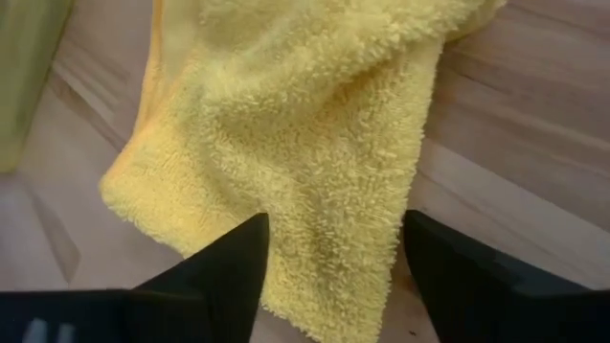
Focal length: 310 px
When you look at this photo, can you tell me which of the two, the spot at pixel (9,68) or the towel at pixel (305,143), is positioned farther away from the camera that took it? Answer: the spot at pixel (9,68)
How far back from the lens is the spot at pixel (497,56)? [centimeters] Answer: 8.9 centimeters
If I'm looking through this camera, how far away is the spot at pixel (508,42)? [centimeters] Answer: 8.7 centimeters
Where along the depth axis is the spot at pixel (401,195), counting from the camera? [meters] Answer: 0.096 meters
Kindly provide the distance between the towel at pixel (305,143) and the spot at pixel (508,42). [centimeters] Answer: 6.9 centimeters
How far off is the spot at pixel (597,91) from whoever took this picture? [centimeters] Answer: 7.8 centimeters
